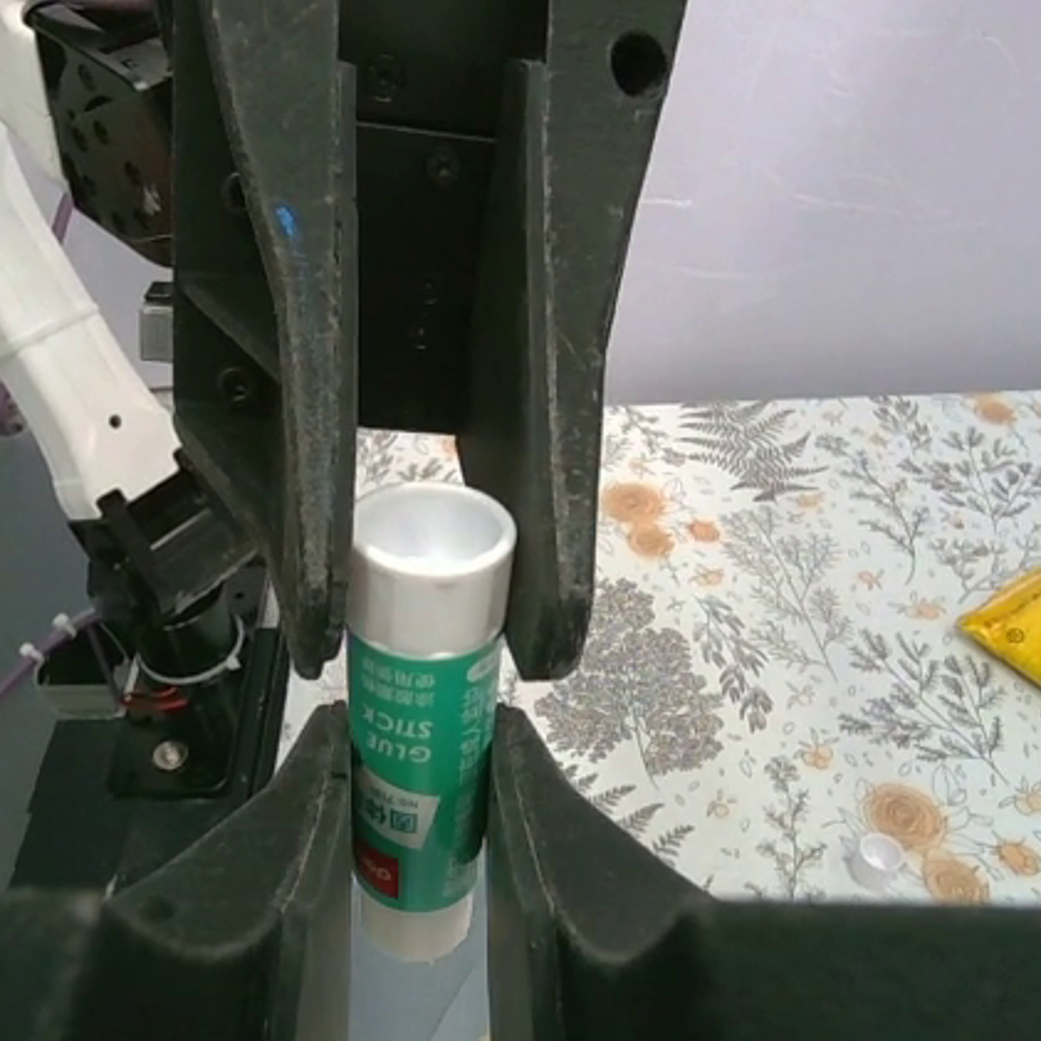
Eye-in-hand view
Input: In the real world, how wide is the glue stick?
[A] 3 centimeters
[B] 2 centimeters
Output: [B] 2 centimeters
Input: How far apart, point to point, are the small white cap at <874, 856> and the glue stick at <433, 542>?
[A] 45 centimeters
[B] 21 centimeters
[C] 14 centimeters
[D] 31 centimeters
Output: [A] 45 centimeters
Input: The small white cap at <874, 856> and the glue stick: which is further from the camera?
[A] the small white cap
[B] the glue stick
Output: [A] the small white cap
